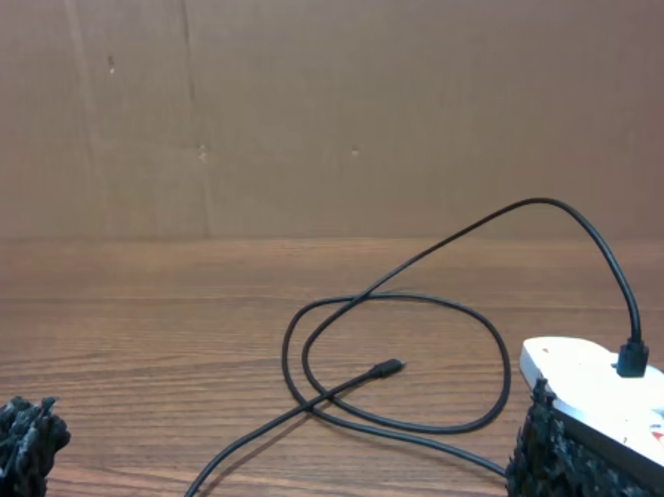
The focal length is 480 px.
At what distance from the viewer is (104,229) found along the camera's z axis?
644 mm

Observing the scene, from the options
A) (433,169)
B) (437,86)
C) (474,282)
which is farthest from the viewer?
(433,169)

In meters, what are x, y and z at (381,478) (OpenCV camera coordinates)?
(0.030, 0.142, 0.301)

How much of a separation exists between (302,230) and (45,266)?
328 millimetres

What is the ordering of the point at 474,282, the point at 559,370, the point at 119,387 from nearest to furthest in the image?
the point at 559,370
the point at 119,387
the point at 474,282

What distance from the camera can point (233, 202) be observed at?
2.048ft

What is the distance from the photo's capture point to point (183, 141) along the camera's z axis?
594mm

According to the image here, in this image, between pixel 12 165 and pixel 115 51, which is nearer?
pixel 115 51

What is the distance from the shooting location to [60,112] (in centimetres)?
58.1

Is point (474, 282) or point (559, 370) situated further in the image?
point (474, 282)

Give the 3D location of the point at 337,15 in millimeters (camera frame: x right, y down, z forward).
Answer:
(6, -258, 535)

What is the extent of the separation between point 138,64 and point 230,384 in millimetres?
405

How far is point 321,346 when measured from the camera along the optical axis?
0.42 metres

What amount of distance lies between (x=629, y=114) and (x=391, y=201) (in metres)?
0.28

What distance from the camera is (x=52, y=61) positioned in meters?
0.56

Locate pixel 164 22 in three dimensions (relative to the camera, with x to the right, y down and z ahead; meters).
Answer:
(-0.194, -0.261, 0.540)

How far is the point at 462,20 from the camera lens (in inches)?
21.08

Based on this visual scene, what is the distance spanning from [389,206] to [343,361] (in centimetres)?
27.0

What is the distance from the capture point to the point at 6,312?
18.71 inches

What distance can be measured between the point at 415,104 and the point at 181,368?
0.39m

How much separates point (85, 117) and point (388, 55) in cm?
38.0

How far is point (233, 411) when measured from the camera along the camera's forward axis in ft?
1.15

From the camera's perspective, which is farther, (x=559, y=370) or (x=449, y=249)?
(x=449, y=249)
